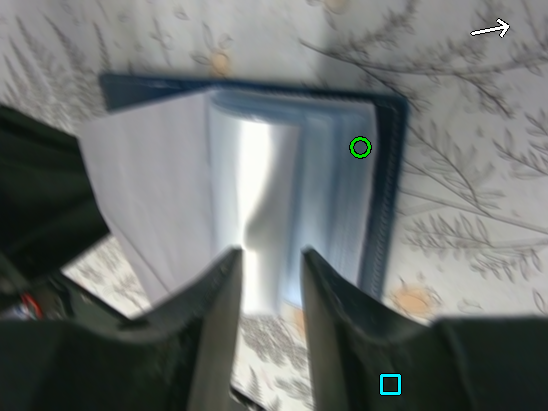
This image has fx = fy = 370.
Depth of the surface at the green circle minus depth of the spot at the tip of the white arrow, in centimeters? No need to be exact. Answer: 3 centimeters
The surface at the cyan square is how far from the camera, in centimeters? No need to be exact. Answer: 5 centimeters
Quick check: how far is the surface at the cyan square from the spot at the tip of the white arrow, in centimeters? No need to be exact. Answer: 11 centimeters
